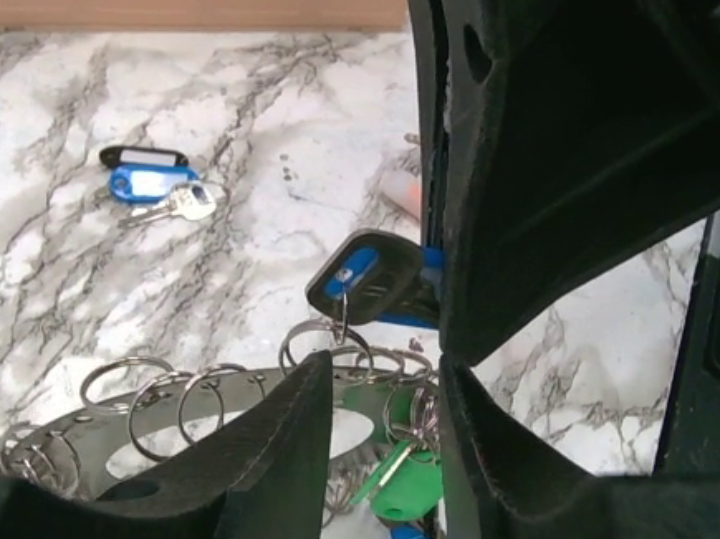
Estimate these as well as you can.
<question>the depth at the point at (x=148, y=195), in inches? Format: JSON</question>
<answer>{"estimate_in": 14.6}</answer>
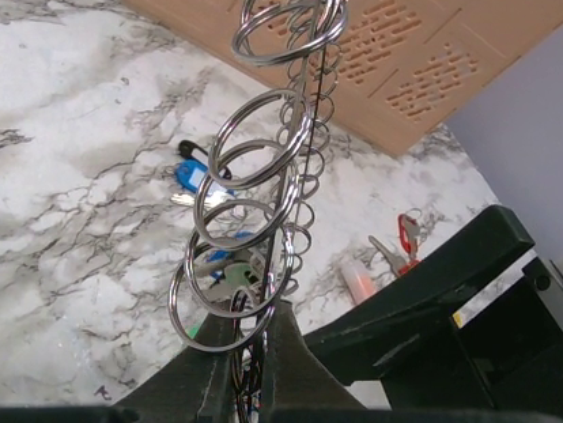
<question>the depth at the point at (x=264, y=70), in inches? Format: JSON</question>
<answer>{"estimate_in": 20.3}</answer>
